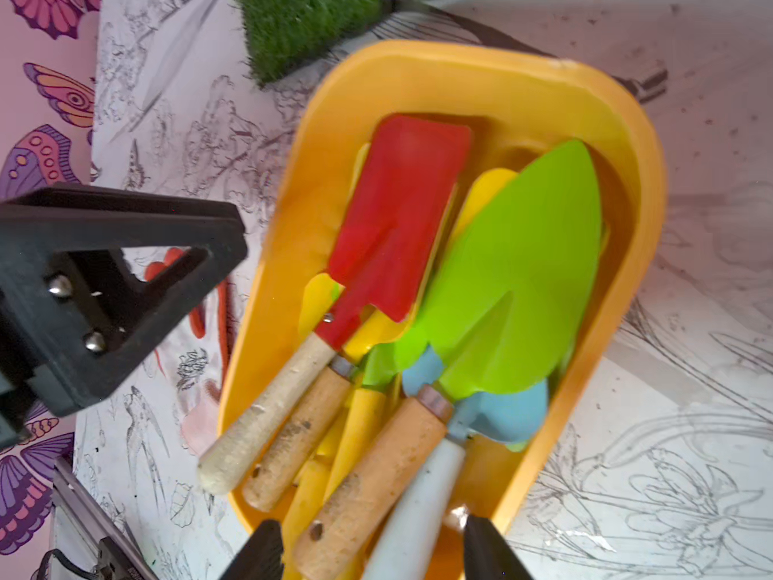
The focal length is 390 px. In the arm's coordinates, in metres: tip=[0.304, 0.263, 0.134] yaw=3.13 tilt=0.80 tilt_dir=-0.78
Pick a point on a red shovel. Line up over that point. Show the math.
Red shovel: at (384, 249)
Going straight down, the gripper lands at: (506, 453)
Error right in the image ≈ -0.050 m
Error up in the image ≈ 0.089 m
Image right, in the arm's axes = (cos(yaw), sin(yaw)) = (cos(3.13), sin(3.13)) = (-1.000, 0.012)
Image up, in the arm's axes = (-sin(yaw), cos(yaw)) = (-0.012, -1.000)
Move = error right × image right + error up × image up = -0.050 × (-1.000, 0.012) + 0.089 × (-0.012, -1.000) = (0.049, -0.090) m
Target = tip + move = (0.304, 0.263) + (0.049, -0.090) = (0.353, 0.173) m
Length of the move = √(0.049² + (-0.090)²) = 0.102 m
Already lined up (within 0.02 m)? 0.102 ≥ 0.02, so no
